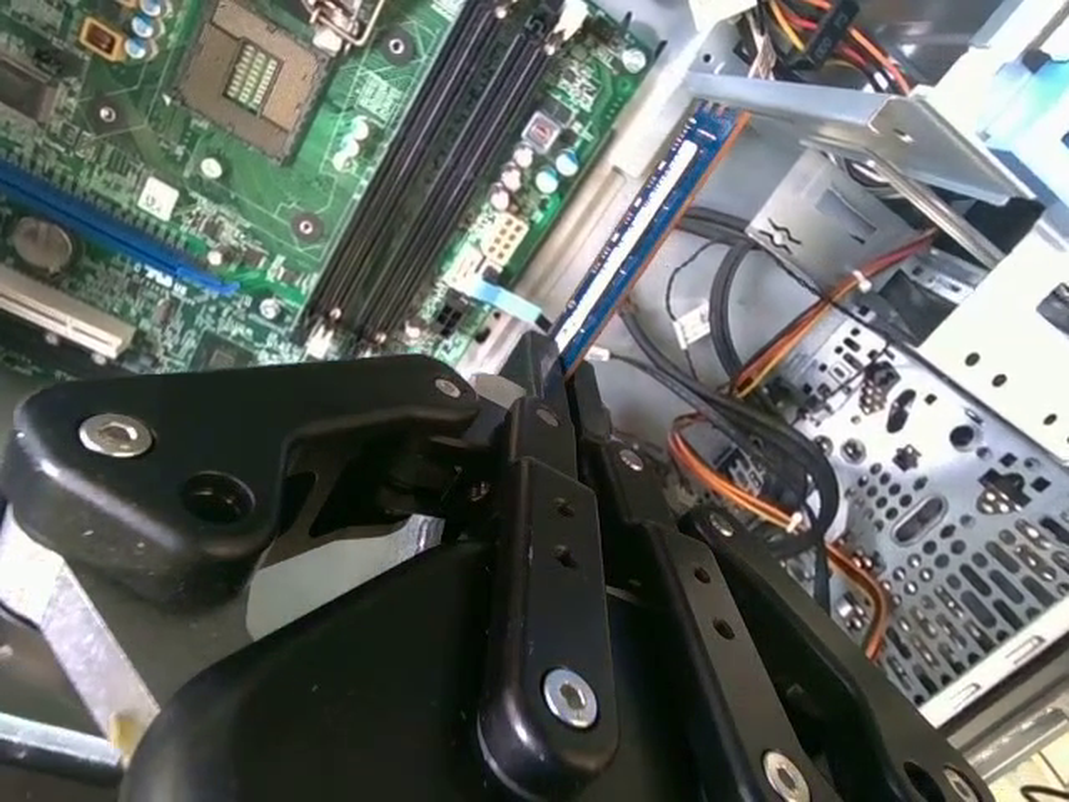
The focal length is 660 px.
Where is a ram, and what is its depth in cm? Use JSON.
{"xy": [643, 231], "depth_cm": 14.5}
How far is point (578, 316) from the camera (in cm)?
15.5
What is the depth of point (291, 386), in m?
0.09
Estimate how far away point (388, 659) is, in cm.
6.6
